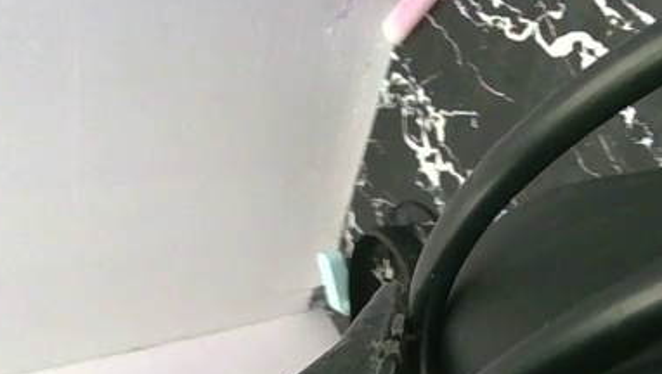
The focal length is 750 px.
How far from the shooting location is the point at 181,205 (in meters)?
0.67

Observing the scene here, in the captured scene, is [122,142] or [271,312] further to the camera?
[271,312]

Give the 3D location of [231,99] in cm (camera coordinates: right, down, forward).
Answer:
(-7.7, -7.0, 62.5)

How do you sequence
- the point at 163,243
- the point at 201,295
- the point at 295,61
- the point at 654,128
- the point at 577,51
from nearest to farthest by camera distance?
the point at 654,128 < the point at 577,51 < the point at 295,61 < the point at 163,243 < the point at 201,295

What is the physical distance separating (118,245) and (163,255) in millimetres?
43

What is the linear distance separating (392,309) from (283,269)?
25.64 inches

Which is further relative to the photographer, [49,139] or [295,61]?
[295,61]

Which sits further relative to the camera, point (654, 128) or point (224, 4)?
point (224, 4)

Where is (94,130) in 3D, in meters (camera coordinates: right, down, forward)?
(-0.173, -0.041, 0.593)

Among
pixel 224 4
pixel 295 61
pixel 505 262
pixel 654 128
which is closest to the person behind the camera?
pixel 505 262

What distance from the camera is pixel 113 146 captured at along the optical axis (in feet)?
1.99

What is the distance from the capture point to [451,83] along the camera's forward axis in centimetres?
55.4

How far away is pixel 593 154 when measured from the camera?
434 mm

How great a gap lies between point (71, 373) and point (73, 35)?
0.33 m

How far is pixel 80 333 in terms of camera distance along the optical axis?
70.7cm

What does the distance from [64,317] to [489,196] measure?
65.2 centimetres

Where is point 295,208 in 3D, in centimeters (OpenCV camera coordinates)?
(-3.1, 2.1, 72.5)

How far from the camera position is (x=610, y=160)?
0.42 metres

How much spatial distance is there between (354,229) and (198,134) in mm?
174

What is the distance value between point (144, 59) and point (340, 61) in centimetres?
15.8

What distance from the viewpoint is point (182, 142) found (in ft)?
2.07

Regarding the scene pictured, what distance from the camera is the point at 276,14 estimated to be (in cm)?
59.3

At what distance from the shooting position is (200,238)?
70.1cm
